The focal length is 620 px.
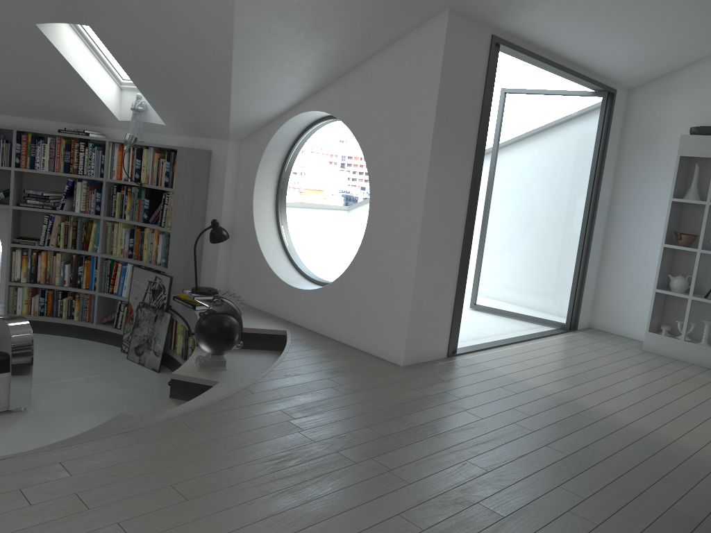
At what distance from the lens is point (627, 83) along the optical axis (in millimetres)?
5991

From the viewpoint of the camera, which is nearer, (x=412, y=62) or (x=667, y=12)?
(x=412, y=62)

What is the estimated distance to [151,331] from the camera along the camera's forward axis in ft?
18.8

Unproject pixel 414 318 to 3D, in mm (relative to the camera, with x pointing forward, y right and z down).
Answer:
(4347, 419, 496)

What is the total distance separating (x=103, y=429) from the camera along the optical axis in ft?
11.8

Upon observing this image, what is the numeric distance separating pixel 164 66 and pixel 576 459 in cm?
408

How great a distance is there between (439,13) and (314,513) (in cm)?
320

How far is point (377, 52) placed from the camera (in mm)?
4483

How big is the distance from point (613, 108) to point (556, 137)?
22.0m

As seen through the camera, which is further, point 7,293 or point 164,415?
point 7,293

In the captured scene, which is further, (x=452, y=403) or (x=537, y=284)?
(x=537, y=284)

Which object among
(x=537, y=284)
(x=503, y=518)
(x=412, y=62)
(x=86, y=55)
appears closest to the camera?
(x=503, y=518)

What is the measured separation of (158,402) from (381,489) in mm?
2891

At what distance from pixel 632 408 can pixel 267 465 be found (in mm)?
2570

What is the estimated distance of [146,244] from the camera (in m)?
6.01

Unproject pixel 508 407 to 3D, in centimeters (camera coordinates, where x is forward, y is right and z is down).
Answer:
(376, 94, 98)

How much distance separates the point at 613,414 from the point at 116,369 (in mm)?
4139

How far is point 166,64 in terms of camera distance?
4873 mm

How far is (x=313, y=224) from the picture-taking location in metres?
24.2

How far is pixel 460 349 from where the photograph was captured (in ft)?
16.2

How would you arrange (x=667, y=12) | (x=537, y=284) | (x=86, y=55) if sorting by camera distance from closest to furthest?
1. (x=667, y=12)
2. (x=86, y=55)
3. (x=537, y=284)

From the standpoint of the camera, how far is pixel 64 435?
4.20m

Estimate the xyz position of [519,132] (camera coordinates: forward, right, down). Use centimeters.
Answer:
(3809, 1016, -713)
